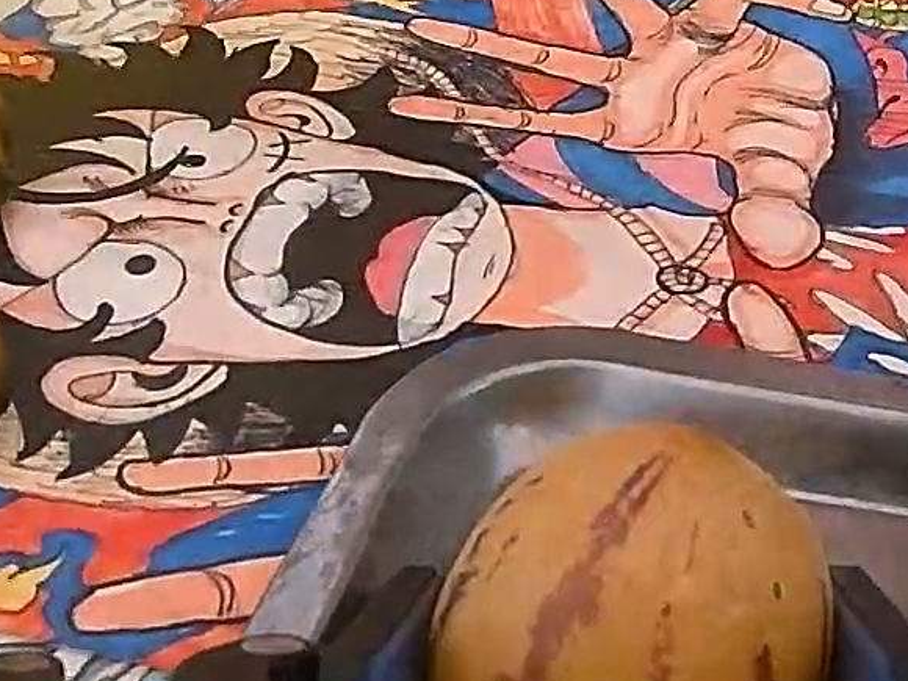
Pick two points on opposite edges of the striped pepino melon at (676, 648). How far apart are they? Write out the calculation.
True span ≈ 4.5 cm
Endpoints: (433, 612), (829, 671)
Span in pixels = √((829 - 433)² + (671 - 612)²) = 400 px
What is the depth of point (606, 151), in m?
0.30
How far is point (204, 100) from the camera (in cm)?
29.8
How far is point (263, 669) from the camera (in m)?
0.10
